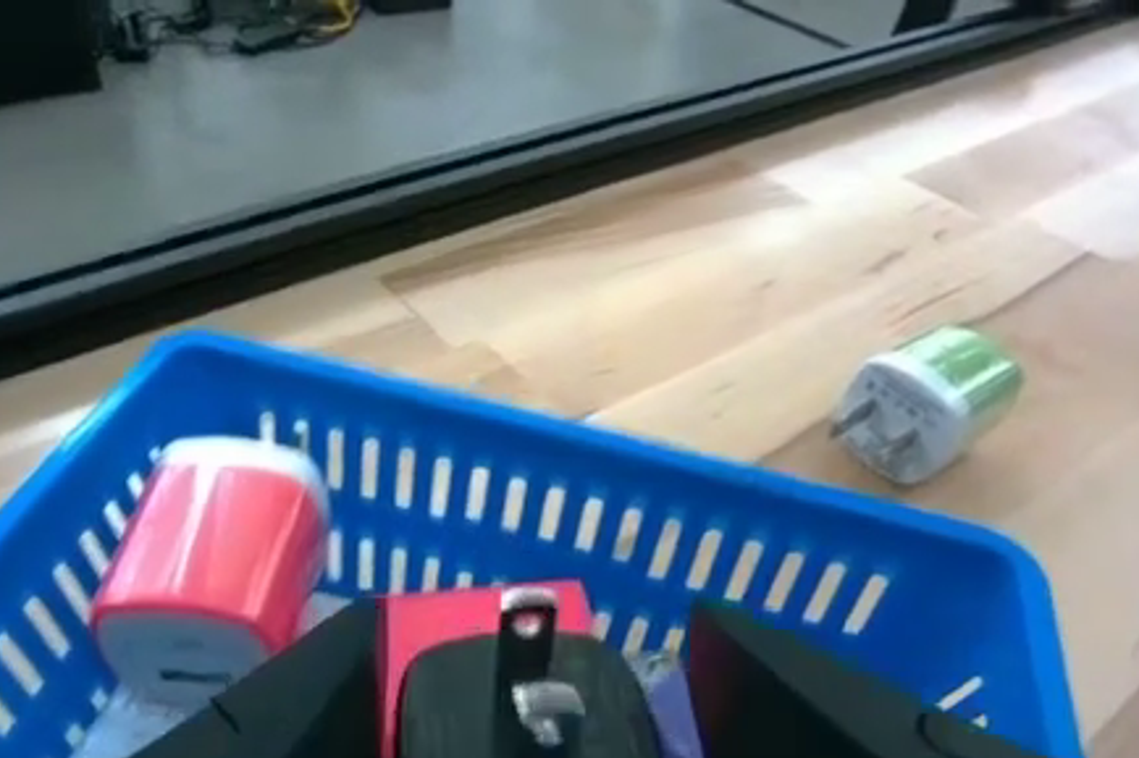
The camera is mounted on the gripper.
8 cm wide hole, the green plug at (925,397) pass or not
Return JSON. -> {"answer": true}
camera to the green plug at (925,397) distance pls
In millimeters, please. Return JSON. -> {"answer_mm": 208}
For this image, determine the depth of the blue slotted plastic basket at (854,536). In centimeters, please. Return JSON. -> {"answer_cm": 13.9}
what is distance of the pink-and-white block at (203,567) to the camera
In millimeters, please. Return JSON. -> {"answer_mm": 124}
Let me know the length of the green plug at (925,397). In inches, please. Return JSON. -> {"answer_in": 1.7}
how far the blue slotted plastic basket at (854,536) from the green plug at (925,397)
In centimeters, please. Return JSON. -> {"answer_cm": 8.9}
